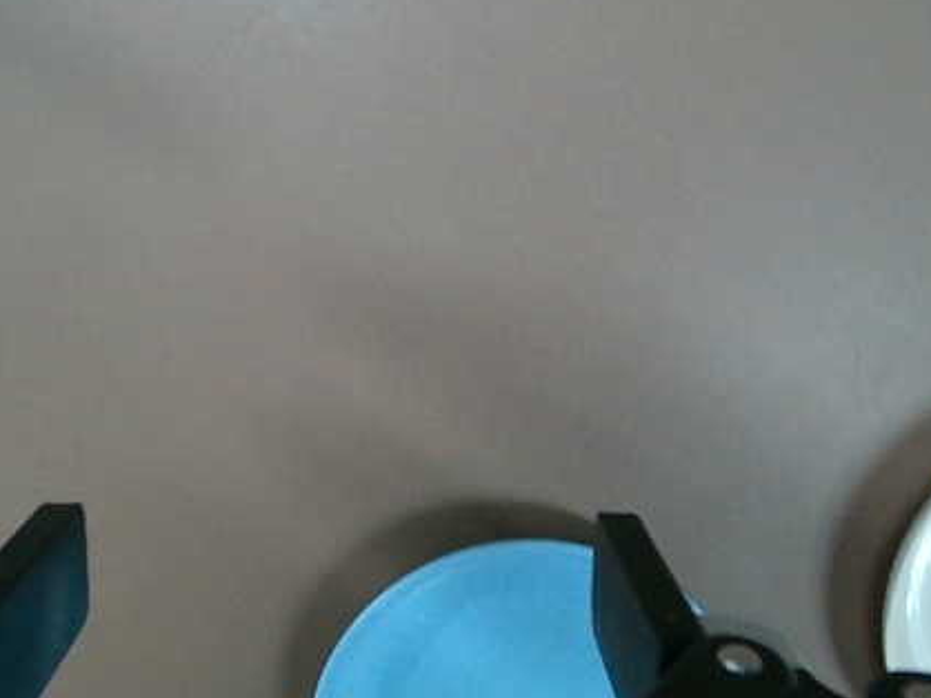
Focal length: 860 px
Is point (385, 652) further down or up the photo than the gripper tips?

down

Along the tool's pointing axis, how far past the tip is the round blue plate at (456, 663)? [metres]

0.220

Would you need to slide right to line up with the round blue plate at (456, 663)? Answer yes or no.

yes

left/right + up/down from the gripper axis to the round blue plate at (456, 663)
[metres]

right: 0.038 and down: 0.160

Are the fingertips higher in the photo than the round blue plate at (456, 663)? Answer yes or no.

yes

